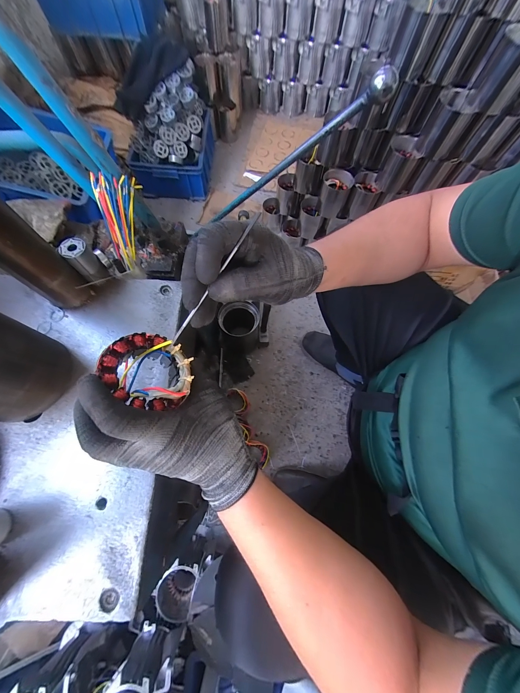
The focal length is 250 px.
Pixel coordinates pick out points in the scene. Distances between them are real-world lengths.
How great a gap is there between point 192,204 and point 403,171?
830 millimetres

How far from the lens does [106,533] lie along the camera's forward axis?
31.5 centimetres

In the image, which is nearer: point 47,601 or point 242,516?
point 242,516

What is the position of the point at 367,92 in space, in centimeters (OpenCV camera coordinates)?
(11.7, -27.6, 27.2)

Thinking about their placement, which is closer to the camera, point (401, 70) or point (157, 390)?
point (157, 390)

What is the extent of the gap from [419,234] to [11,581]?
2.197 feet

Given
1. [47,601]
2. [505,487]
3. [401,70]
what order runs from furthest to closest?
[401,70]
[47,601]
[505,487]

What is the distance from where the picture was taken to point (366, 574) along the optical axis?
0.26m

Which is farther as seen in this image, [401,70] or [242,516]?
[401,70]

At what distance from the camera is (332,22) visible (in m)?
1.10

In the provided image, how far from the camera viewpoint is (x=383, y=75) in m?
0.26

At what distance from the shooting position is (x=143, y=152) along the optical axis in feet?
3.24

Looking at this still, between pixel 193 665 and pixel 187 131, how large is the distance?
150.9cm

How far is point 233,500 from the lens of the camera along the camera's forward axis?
0.787ft

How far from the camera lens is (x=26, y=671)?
0.51m

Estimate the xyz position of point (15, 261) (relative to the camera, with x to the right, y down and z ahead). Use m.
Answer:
(-0.316, -0.110, 0.323)

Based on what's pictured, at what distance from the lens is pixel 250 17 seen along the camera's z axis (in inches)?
43.98

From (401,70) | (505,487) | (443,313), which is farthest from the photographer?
(401,70)

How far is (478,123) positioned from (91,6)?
4.566 ft

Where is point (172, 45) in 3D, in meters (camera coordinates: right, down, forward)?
(-0.298, -1.025, 0.853)

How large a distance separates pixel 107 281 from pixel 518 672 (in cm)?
62.2

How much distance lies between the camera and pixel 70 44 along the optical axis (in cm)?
104.9

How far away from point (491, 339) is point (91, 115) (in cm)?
155.6
